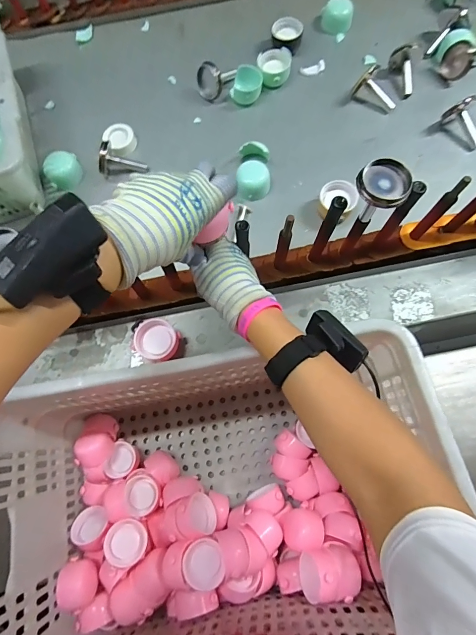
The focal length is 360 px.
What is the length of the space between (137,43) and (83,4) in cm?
13.1

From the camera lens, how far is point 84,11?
2.344 ft

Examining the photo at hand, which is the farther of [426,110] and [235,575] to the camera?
[426,110]

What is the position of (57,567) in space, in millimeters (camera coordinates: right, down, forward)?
(-252, 349, 497)

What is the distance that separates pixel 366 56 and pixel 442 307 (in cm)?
49.5

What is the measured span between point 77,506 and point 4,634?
18.9cm

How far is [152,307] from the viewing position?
531 mm

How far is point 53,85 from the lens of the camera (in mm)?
698

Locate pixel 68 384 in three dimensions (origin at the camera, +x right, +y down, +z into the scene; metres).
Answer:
(-0.196, 0.077, 0.411)

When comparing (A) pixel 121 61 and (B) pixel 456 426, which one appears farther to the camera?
(A) pixel 121 61

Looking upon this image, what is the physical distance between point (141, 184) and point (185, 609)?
21.36 inches

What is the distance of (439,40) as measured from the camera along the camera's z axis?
0.639 meters

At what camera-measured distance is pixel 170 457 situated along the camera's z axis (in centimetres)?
62.3

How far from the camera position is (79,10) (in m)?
0.714

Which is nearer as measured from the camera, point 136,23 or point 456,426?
point 456,426

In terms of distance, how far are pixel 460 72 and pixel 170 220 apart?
643 millimetres

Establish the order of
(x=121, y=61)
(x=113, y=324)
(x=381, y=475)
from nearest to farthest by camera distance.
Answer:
(x=381, y=475), (x=113, y=324), (x=121, y=61)

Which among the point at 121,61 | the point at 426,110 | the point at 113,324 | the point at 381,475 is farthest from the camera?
the point at 121,61

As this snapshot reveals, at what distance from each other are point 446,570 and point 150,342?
0.403m

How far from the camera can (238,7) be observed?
70.9 centimetres

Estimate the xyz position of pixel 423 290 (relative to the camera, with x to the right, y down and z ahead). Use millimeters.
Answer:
(278, -41, 533)

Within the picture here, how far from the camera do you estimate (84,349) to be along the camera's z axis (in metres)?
0.538

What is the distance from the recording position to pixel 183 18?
0.725 meters
